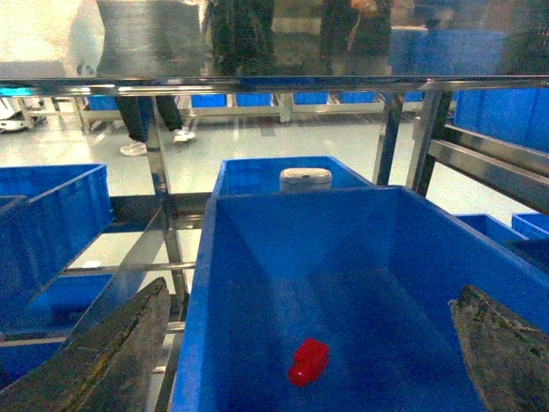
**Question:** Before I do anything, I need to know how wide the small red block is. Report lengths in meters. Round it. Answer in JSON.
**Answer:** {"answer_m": 0.04}

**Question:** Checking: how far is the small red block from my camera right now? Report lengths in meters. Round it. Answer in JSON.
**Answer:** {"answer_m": 0.42}

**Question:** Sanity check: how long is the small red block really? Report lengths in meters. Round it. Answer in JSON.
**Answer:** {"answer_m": 0.06}

